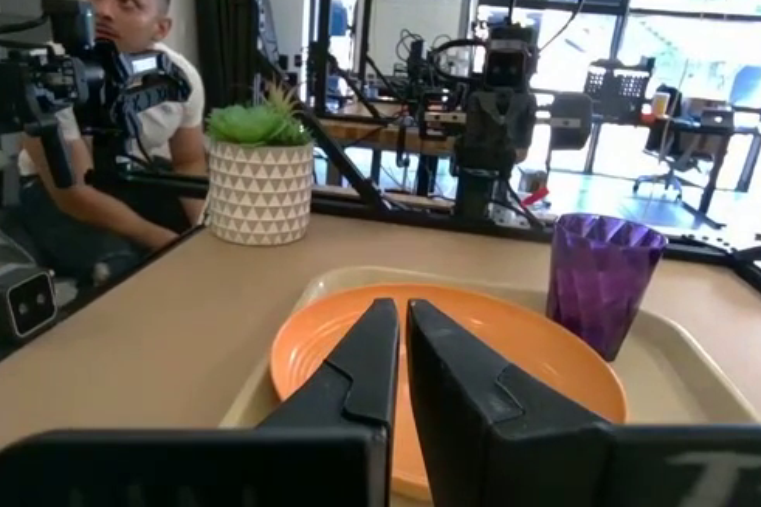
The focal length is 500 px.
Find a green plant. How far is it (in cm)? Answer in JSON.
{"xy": [261, 124], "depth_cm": 62.9}
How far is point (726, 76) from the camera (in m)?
3.914
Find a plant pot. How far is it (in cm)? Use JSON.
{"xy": [261, 175], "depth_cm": 62.2}
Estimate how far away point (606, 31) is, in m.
3.930
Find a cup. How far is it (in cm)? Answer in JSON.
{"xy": [608, 248], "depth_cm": 41.0}
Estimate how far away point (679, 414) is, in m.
0.383
